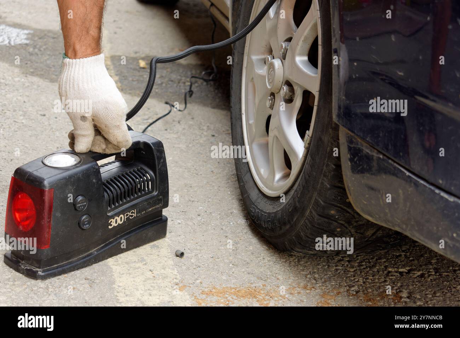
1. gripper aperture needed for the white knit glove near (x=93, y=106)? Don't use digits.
nine centimetres
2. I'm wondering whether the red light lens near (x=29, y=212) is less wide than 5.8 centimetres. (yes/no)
no
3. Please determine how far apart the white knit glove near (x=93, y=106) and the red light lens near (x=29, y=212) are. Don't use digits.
nineteen centimetres
